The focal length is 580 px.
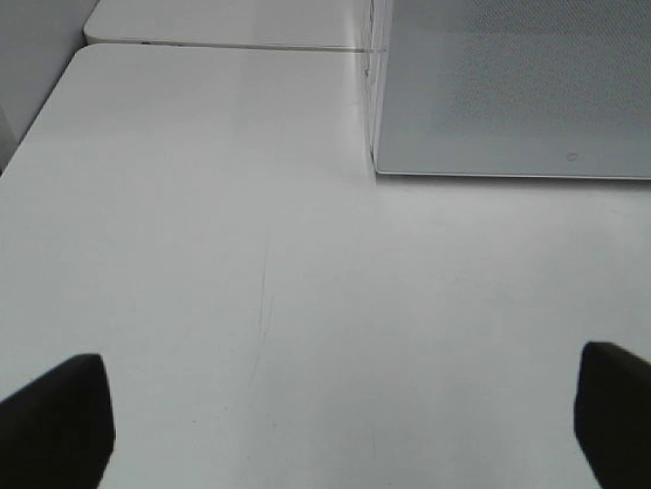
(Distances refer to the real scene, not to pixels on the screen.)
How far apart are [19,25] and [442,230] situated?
0.45 metres

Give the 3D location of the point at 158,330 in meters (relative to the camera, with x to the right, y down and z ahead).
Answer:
(-0.122, 0.062, 0.430)

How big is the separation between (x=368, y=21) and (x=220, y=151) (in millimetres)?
202

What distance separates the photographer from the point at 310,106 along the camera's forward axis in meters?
0.61

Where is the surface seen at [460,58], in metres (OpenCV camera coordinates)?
(0.102, -0.141, 0.432)

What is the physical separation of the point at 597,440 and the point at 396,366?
0.992 ft

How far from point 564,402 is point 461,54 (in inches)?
10.18

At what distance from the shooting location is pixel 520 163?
510 mm

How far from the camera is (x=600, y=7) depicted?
0.40 m

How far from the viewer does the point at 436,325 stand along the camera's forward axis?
0.43m

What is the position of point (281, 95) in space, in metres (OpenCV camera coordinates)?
(-0.048, -0.161, 0.623)

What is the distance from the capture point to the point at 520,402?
0.39 m

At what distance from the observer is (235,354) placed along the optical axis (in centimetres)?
41.6

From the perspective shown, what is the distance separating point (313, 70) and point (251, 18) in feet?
0.47

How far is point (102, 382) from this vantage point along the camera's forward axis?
11.9 cm

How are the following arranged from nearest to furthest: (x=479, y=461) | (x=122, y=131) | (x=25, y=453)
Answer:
(x=25, y=453)
(x=479, y=461)
(x=122, y=131)

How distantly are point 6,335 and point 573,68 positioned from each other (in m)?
0.46

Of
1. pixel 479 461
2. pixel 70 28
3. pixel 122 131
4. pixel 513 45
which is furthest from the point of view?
pixel 70 28

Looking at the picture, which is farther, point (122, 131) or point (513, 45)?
point (122, 131)

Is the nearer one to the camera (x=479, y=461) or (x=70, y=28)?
(x=479, y=461)

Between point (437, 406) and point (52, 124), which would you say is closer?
point (437, 406)

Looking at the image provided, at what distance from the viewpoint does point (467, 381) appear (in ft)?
1.32

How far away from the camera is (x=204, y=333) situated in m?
0.43
